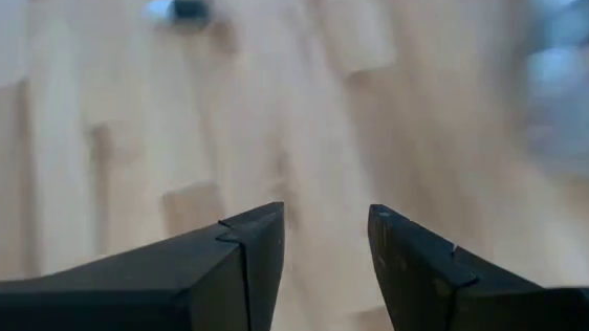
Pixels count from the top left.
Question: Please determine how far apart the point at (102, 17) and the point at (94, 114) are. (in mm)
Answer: Roughly 80 mm.

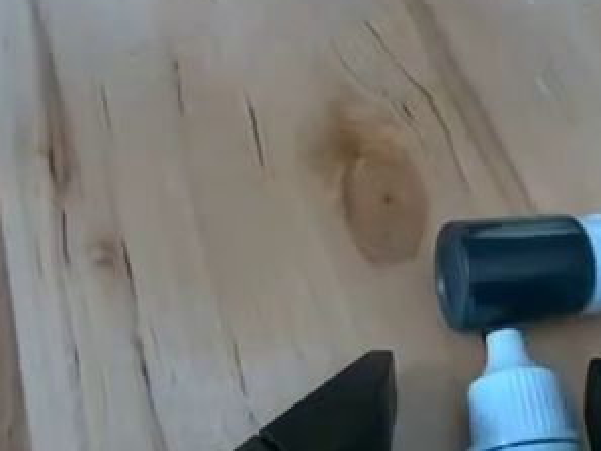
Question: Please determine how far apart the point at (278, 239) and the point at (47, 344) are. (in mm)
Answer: Roughly 39 mm.

